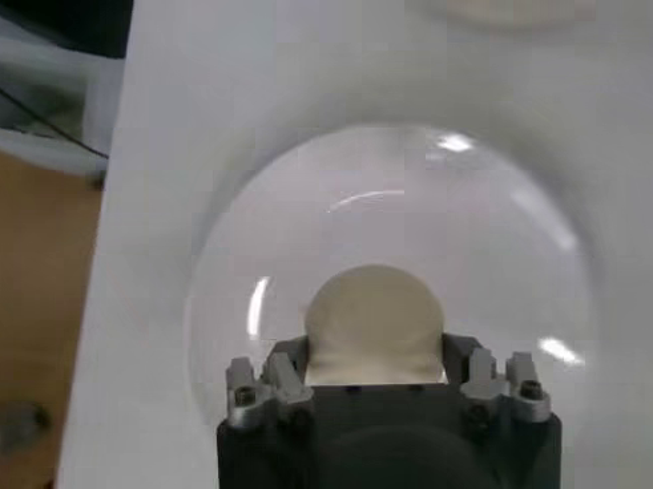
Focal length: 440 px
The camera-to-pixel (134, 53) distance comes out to 35.4 centimeters.
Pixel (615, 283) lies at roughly 34.8 centimeters from the camera.
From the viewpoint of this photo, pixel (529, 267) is 33.8 centimeters away.
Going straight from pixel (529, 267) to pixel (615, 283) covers 8.3 centimeters.
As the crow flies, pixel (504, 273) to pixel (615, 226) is 10.7 centimeters.
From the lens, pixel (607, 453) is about 34.8 centimeters away.
